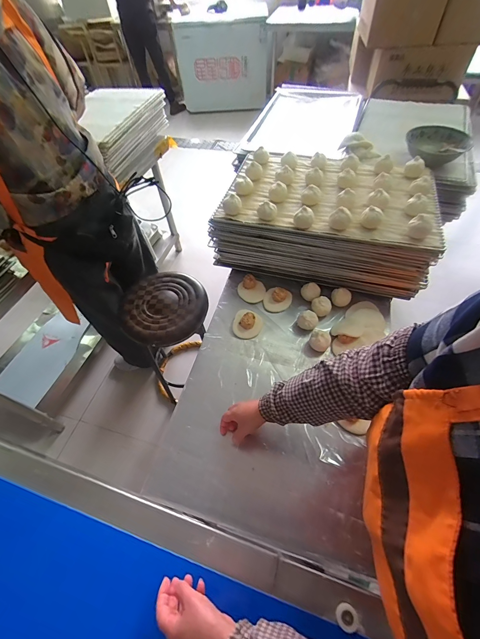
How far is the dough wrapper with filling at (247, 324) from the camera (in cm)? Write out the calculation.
Endpoints: (232, 325), (262, 325)
Actual size ≈ 8.3 cm
Apparent size = 262 - 232 = 30 px
Focal length ≈ 290 px
Distance from the camera = focal length * actual size / apparent size = 290 * 8.3 / 30 = 80.2 cm
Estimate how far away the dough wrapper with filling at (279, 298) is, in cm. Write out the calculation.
Endpoints: (262, 300), (292, 300)
Actual size ≈ 8.6 cm
Apparent size = 292 - 262 = 30 px
Distance from the camera = focal length * actual size / apparent size = 290 * 8.6 / 30 = 83.1 cm
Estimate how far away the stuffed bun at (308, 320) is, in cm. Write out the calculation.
Endpoints: (296, 320), (318, 320)
Actual size ≈ 6.1 cm
Apparent size = 318 - 296 = 22 px
Distance from the camera = focal length * actual size / apparent size = 290 * 6.1 / 22 = 80.4 cm
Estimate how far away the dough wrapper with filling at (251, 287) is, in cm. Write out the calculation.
Endpoints: (240, 282), (262, 300)
Actual size ≈ 8.7 cm
Apparent size = sqrt((262 - 240)^2 + (300 - 282)^2) = 28 px
Distance from the camera = focal length * actual size / apparent size = 290 * 8.7 / 28 = 90.1 cm
